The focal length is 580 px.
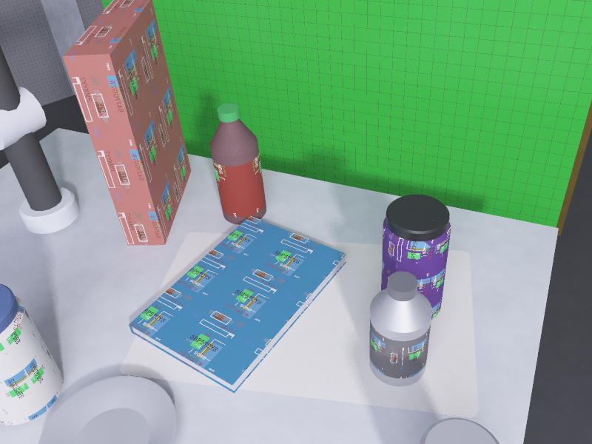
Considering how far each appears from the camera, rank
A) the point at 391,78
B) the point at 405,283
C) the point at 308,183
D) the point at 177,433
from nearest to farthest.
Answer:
the point at 405,283, the point at 177,433, the point at 308,183, the point at 391,78

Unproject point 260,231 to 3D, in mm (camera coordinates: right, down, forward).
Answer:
(-53, 14, 846)

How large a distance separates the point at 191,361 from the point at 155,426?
84 mm

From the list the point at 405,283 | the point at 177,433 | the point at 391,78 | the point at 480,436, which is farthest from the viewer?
the point at 391,78

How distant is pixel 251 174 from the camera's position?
2.746 feet

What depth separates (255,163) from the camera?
834mm

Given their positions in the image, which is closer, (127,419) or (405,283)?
(405,283)

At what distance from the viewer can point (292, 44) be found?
43.02 inches

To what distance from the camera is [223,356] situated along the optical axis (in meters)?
0.676

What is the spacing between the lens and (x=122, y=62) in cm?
71.0

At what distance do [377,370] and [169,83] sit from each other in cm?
53.7

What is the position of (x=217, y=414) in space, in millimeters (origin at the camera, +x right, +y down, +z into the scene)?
(-86, 212, 635)

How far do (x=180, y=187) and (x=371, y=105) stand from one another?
0.405m

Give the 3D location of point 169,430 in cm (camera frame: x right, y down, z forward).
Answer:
(-13.3, 21.8, 60.6)

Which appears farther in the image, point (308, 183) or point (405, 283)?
point (308, 183)

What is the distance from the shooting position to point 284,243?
82.1 cm

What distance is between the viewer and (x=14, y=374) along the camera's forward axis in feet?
1.955

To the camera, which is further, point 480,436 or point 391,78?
point 391,78

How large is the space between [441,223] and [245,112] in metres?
0.715

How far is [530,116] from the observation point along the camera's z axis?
0.985m

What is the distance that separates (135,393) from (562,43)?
794 millimetres

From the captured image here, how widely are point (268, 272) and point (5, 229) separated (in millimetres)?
454

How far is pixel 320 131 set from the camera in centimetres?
119.0
